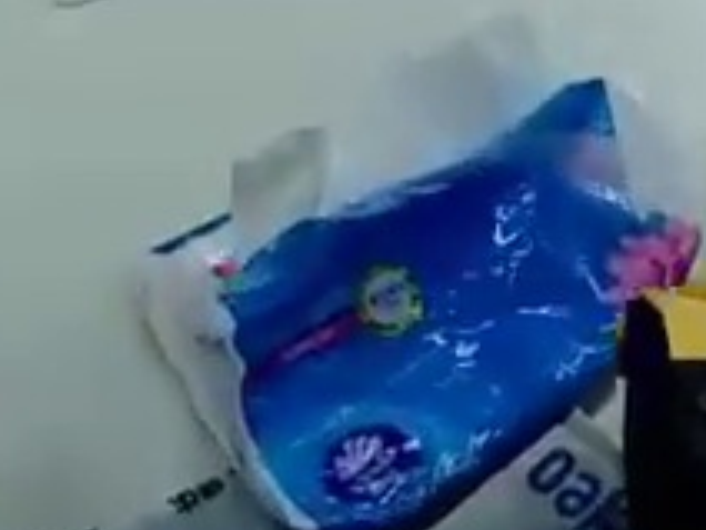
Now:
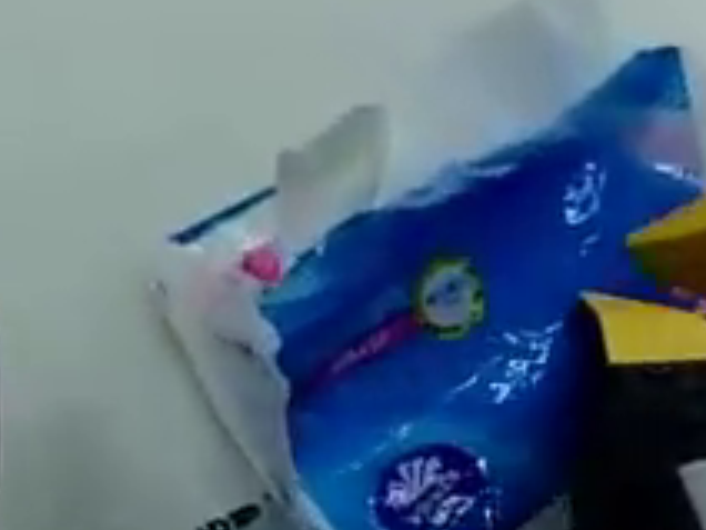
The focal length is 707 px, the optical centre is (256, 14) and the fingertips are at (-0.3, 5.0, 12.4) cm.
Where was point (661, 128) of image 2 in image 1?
[589, 153]
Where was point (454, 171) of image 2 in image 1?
[390, 189]
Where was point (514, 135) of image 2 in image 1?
[449, 156]
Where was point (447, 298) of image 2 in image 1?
[388, 299]
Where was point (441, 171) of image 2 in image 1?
[377, 189]
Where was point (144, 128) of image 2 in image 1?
[126, 154]
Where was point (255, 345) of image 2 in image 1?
[218, 336]
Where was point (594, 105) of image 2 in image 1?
[526, 131]
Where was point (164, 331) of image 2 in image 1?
[144, 328]
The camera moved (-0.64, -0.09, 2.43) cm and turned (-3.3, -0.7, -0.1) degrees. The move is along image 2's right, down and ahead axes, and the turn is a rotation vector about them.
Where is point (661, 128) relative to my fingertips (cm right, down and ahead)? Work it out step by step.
Match in image 1: (589, 153)
Lens distortion: too large to triangulate
Depth ≈ 15.6 cm
Right of the camera ≈ 10.2 cm
Down from the camera ≈ 2.9 cm
From the fingertips = (right, down, depth) − fingertips = (10.2, 2.9, 15.6) − (-0.3, 5.0, 12.4) = (10.5, -2.1, 3.2) cm
Is that point where the fingertips would close? no
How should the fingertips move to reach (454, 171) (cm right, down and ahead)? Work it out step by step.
Match in image 1: (390, 189)
Lens distortion: small
Corrected for the turn = (390, 189) rotated by (3.3, 0.7, 0.1) degrees = (397, 147)
Parallax in x = 397 − 454 = -57 px
Pixels from centre = 397 − 256 = 141 px
Depth = (focal length × move right − pixels from centre × move ahead) ÷ parallax = (707 × (-0.64) − 141 × 2.43) ÷ (-57) = (-452.48 − 342.63) ÷ (-57) = -795.11 ÷ (-57) = 13.9 cm
Right of the camera ≈ 4.1 cm
Down from the camera ≈ 3.2 cm
From the fingertips = (right, down, depth) − fingertips = (4.1, 3.2, 13.9) − (-0.3, 5.0, 12.4) = (4.4, -1.8, 1.5) cm
Is that point where the fingertips would close? no
